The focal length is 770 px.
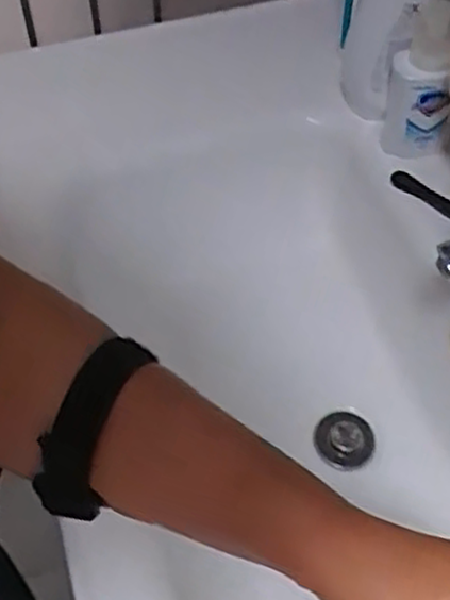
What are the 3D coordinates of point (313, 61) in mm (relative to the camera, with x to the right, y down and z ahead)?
(97, -262, 828)

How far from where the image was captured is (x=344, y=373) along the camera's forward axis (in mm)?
780

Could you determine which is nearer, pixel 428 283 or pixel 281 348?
pixel 428 283

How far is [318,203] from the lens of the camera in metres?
0.82

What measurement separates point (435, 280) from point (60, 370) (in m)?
0.46

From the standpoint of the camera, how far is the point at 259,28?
89.2 cm

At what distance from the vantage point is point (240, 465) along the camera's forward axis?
1.124 feet

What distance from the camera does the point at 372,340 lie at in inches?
30.00

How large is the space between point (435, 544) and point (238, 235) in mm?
588

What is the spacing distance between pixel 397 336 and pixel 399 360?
0.02 m

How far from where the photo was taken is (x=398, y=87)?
2.333ft

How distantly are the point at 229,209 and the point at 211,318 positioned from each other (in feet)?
0.42

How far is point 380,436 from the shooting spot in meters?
0.74

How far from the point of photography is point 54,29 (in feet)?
2.78

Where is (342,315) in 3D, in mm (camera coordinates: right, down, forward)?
(122, 16, 794)

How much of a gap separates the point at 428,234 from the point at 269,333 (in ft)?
0.69

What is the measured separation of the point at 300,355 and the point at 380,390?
0.333ft

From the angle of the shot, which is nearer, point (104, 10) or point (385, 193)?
point (385, 193)

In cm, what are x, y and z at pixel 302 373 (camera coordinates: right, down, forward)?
(8.3, 7.8, 81.2)

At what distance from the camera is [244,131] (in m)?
0.88
